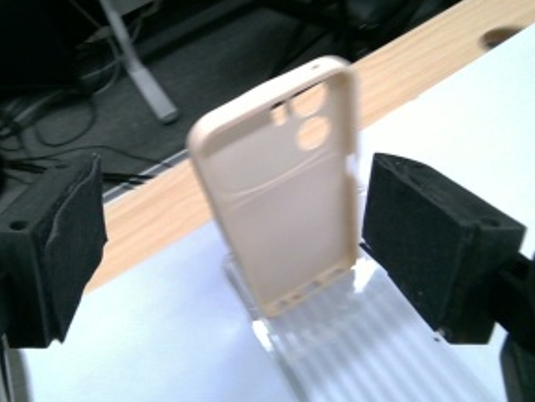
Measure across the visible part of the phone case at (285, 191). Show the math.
True size ≈ 8.1 cm
Edges: (219, 221), (357, 159)
Size in the image = √((357 - 219)² + (221 - 159)²) = 151 px
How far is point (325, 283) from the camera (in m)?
0.282
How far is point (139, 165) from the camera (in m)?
1.321
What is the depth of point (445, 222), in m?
0.076
